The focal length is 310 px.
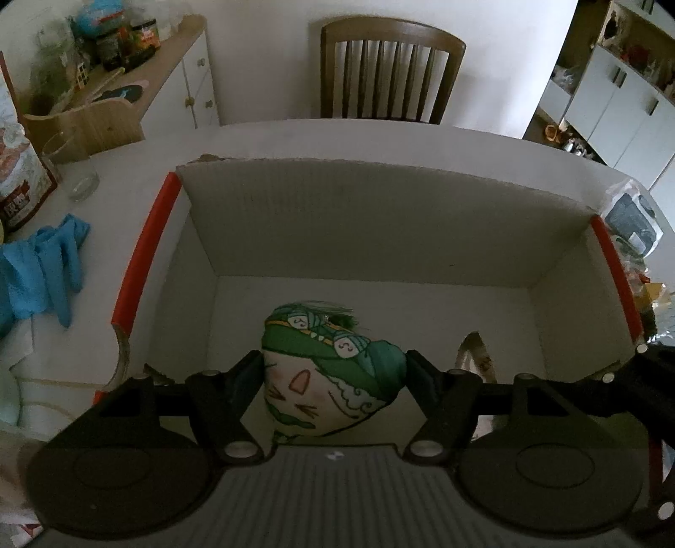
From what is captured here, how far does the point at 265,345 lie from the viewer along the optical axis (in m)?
0.14

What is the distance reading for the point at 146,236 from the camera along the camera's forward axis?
0.411 ft

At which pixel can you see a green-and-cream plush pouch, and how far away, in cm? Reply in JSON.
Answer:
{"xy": [328, 375], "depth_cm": 12.8}

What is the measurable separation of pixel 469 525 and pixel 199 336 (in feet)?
0.61

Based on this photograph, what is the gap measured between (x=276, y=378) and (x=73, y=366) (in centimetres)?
19.5

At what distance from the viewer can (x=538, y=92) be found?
92.9 centimetres

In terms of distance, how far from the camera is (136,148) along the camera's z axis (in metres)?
0.32

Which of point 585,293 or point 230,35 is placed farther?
point 230,35

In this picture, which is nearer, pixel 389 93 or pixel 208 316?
pixel 208 316

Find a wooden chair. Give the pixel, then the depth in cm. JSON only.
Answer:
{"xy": [396, 72], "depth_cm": 81.1}

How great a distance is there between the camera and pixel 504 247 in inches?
7.79

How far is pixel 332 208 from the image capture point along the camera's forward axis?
7.04 inches

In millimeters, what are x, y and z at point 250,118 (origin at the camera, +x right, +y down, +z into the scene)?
(-282, -548, 940)

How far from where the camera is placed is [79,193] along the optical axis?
27.0 centimetres

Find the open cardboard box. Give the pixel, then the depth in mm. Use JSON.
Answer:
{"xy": [380, 202], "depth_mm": 175}

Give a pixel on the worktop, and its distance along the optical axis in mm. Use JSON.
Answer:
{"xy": [126, 148], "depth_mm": 323}

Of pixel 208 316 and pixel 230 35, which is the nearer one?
pixel 208 316

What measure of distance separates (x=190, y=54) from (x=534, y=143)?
2.368 ft

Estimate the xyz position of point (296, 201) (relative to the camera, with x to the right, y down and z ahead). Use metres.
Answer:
(-0.021, -0.045, 0.174)

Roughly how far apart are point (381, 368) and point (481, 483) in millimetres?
86

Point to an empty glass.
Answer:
(79, 177)

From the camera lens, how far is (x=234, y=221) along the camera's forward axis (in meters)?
0.18
